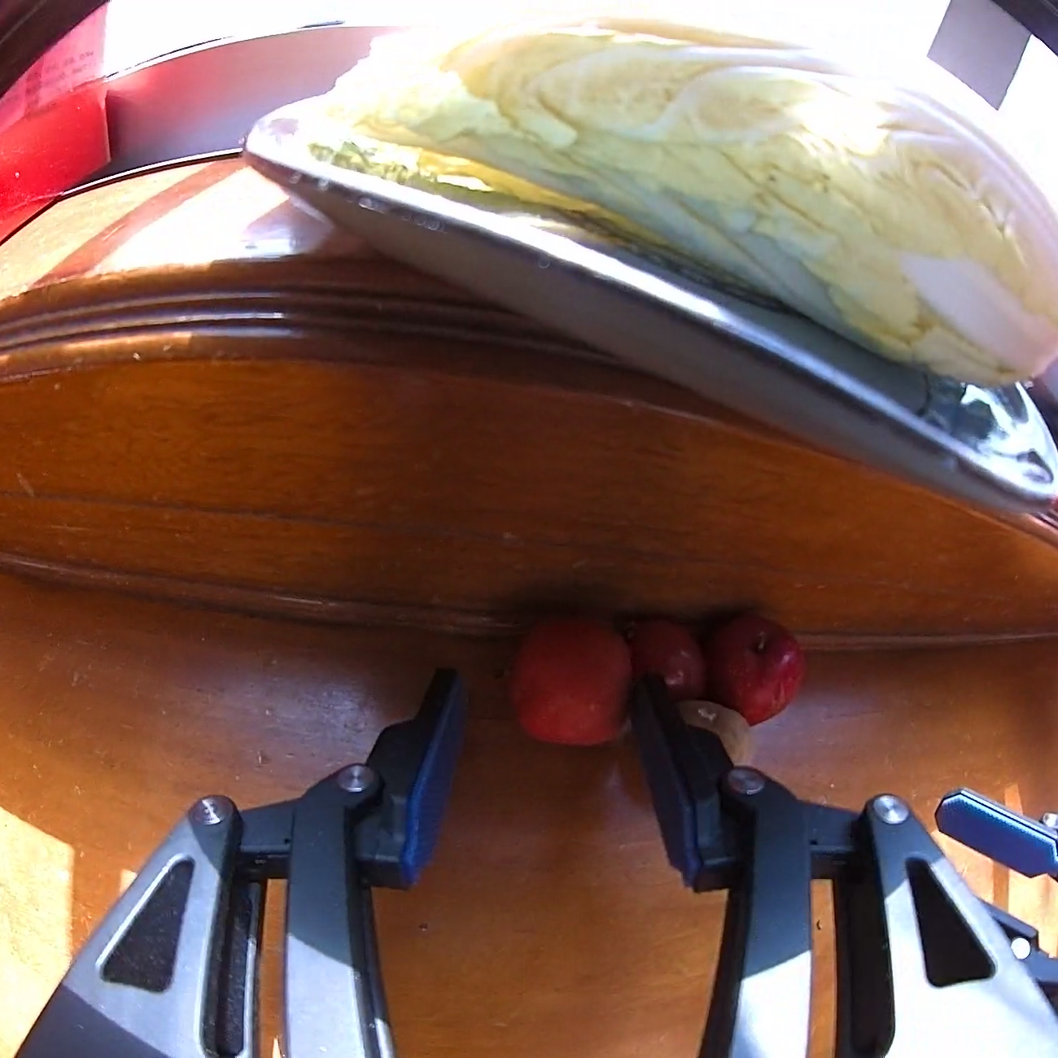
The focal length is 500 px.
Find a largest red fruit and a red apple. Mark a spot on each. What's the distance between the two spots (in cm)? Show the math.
Largest red fruit: at (572, 666), depth ≈ 11.1 cm
Red apple: at (753, 655), depth ≈ 12.6 cm
Offset across the image ≈ 5.1 cm
Depth offset = 12.6 − 11.1 = 1.5 cm
Distance = √(offset across the image² + depth offset²) = √(5.1² + 1.5²) = 5.3 cm
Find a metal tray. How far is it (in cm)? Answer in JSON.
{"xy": [595, 295], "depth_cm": 2.8}
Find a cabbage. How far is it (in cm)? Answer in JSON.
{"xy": [866, 200], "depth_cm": 4.2}
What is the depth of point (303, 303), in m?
0.064
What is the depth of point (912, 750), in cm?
15.0
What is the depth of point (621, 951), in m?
0.099
